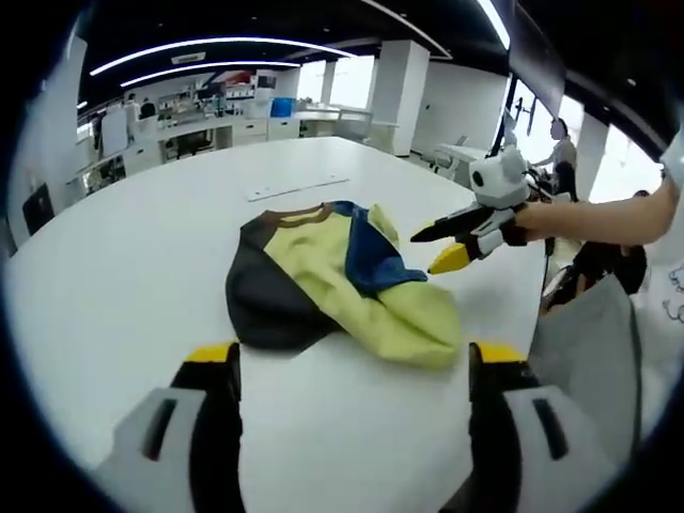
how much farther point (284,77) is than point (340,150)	454.1 centimeters
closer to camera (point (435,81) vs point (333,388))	point (333,388)
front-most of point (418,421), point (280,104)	point (418,421)
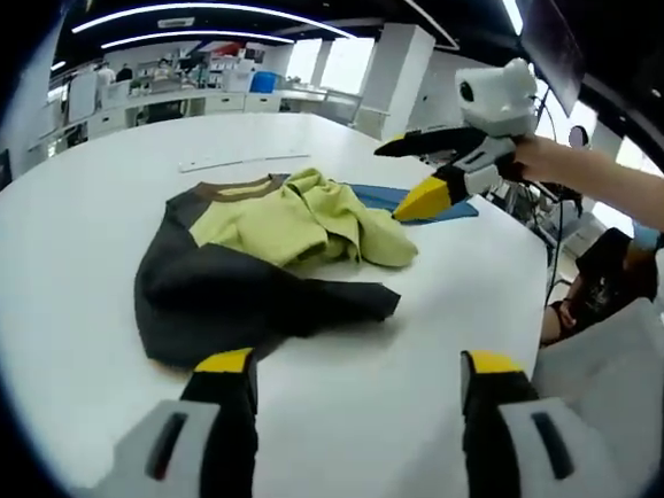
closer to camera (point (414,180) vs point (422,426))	point (422,426)
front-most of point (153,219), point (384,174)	point (153,219)
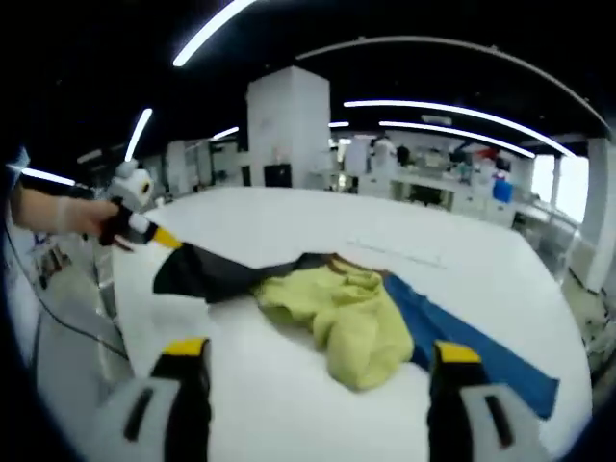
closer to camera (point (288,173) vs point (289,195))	point (289,195)
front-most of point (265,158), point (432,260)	point (432,260)
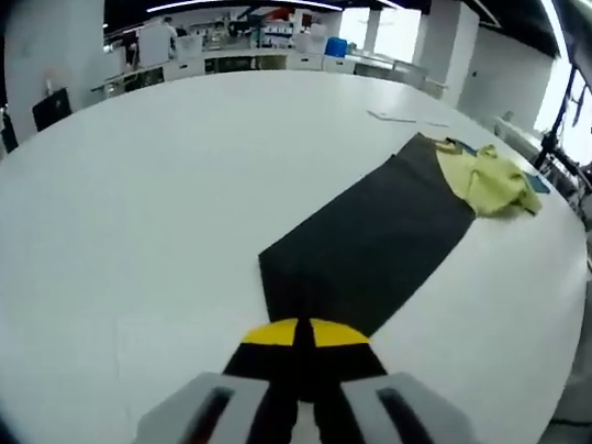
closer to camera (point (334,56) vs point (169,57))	point (169,57)
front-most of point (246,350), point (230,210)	point (246,350)
